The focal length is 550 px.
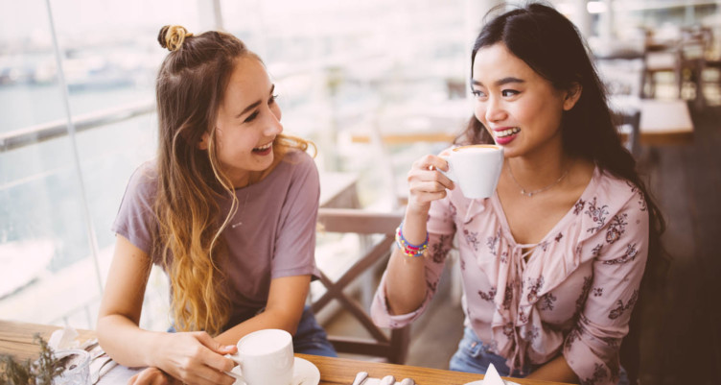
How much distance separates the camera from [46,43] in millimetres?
1964

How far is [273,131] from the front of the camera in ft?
4.37

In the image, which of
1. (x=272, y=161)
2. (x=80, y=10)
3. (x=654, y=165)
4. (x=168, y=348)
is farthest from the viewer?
(x=654, y=165)

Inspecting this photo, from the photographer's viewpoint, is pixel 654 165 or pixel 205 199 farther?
pixel 654 165

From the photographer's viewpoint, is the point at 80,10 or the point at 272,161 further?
the point at 80,10

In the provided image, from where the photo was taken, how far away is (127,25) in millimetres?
2496

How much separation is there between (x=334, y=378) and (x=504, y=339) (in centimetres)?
57

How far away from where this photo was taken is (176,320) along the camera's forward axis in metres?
1.42

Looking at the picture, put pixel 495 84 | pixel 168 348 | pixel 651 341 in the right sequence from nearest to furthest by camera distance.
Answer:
pixel 168 348
pixel 495 84
pixel 651 341

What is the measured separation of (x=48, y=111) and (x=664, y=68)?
6811mm

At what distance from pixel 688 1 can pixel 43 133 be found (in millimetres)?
10366

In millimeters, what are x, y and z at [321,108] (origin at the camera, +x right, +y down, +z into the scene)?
(-333, -723, 4719)

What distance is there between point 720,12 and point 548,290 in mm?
10010

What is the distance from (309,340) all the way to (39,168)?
125cm

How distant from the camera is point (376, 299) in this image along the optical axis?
1448mm

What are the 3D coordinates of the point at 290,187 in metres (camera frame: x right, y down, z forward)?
(-0.19, -0.01, 1.48)

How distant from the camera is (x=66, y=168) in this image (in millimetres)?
2135

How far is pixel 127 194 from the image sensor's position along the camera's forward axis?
1408mm

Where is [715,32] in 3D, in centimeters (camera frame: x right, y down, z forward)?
(574, -259, 890)

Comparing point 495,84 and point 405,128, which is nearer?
point 495,84

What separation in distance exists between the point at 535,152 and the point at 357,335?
1.97 m

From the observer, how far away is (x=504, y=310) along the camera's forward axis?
1.36 metres

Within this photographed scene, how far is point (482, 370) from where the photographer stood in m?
1.48
